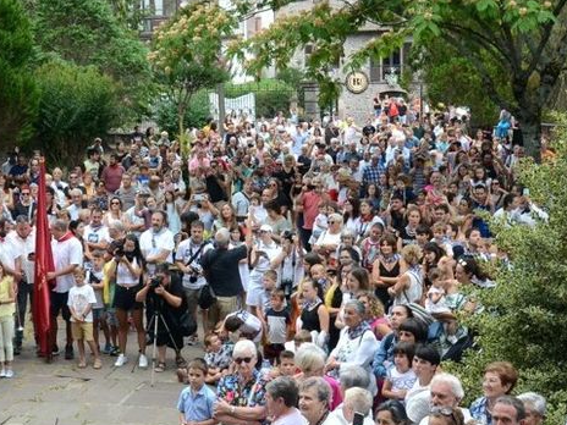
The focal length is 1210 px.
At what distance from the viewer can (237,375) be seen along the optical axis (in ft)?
28.8

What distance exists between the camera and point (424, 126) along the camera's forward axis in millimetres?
27818

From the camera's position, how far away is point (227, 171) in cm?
1920

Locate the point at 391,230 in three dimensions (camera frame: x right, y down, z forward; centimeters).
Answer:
(108, 18, 1248)

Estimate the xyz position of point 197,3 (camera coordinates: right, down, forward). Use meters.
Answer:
(-1.21, -2.94, 16.92)

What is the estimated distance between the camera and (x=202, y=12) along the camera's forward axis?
1620 cm

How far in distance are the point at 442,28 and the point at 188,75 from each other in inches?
603

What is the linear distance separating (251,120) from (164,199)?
18.2 meters

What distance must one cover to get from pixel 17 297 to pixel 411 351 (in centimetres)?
627

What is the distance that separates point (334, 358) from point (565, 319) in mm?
2268

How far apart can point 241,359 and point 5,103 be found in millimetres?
14578

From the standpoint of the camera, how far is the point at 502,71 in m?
18.7

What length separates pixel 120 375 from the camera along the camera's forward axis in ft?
41.8

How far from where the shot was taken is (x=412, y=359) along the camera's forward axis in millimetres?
8513

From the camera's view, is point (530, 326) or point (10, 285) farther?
point (10, 285)

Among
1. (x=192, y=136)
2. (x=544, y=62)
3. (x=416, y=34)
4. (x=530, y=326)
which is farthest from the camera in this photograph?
(x=192, y=136)

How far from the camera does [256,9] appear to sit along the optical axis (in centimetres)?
1653

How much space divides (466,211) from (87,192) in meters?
7.08

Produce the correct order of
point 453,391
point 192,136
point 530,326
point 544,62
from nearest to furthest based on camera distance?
point 453,391 → point 530,326 → point 544,62 → point 192,136

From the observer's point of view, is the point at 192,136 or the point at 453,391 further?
the point at 192,136

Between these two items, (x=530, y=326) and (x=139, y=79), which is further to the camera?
(x=139, y=79)

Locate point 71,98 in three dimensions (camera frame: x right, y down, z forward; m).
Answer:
(-4.78, -2.59, 26.99)

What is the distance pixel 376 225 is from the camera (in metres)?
13.1
